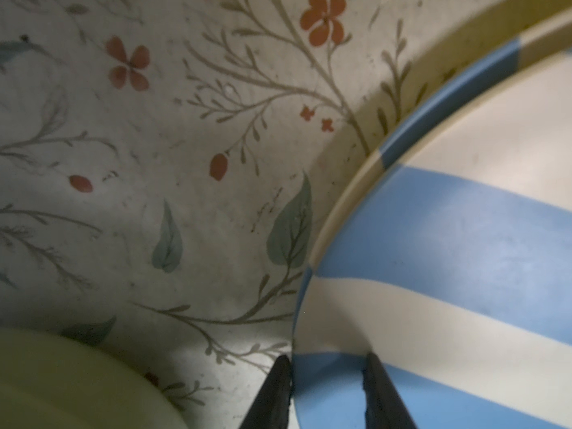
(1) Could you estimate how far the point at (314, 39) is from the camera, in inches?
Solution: Approx. 3 in.
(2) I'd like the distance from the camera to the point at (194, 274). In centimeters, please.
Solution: Approx. 11 cm.
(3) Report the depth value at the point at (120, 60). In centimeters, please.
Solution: Approx. 9 cm.
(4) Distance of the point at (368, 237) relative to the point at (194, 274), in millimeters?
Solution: Approx. 67 mm.
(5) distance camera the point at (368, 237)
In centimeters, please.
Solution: Approx. 7 cm.
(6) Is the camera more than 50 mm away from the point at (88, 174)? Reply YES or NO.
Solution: YES.
